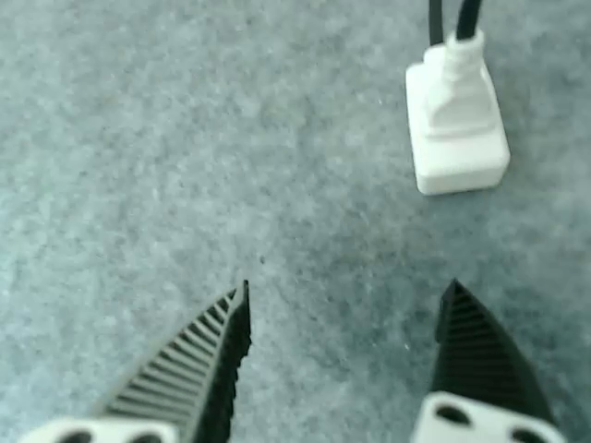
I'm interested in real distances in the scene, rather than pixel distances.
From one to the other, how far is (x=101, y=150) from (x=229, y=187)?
89 millimetres

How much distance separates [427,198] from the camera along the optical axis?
6.41 inches

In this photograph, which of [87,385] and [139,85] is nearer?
[87,385]

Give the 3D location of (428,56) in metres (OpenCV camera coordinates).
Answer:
(0.052, -0.064, 0.162)

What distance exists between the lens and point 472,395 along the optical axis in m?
0.080

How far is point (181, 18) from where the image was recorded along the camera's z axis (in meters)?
0.242

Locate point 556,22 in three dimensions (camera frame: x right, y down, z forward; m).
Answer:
(0.104, -0.079, 0.165)

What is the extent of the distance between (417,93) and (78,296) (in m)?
0.184

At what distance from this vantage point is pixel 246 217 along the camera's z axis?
189mm

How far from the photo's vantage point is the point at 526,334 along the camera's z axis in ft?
0.453

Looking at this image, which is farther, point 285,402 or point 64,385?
point 64,385

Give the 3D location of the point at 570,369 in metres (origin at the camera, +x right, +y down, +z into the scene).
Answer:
(0.087, 0.046, 0.131)

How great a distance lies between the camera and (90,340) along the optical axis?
200 mm

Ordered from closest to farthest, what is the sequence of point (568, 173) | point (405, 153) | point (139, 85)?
point (568, 173) → point (405, 153) → point (139, 85)

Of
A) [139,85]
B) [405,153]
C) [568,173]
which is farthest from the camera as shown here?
[139,85]

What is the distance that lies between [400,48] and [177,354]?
0.159 meters

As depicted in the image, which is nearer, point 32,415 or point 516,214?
point 516,214

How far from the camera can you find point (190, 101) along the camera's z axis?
0.221 metres

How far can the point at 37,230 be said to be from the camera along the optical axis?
0.233 metres

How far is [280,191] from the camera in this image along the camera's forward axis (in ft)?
0.611

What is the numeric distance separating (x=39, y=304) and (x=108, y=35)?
16.5cm

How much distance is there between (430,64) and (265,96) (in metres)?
0.080

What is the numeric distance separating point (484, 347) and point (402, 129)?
0.105m
